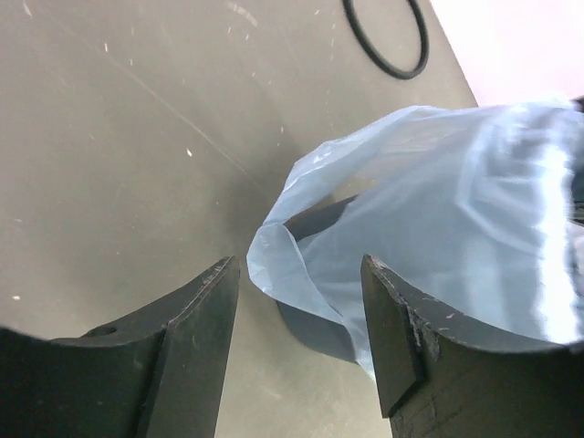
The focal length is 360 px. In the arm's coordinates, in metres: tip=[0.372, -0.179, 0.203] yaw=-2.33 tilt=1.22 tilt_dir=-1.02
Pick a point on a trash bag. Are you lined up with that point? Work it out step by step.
Trash bag: at (504, 251)
Spot straight below the gripper: (174, 290)
Error right in the picture ~ 0.116 m
Error up in the picture ~ 0.013 m
Picture right, in the arm's axes = (cos(yaw), sin(yaw)) = (cos(-2.33), sin(-2.33)) = (-0.688, -0.725)
Picture up, in the arm's axes = (-sin(yaw), cos(yaw)) = (0.725, -0.688)
Move = error right * picture right + error up * picture up = 0.116 * (-0.688, -0.725) + 0.013 * (0.725, -0.688) = (-0.070, -0.093) m
New position = tip + move = (0.372, -0.179) + (-0.070, -0.093) = (0.302, -0.272) m
Distance to move = sqrt((-0.070)**2 + (-0.093)**2) = 0.116 m
Lined up (within 0.02 m)? 0.116 >= 0.02, so no
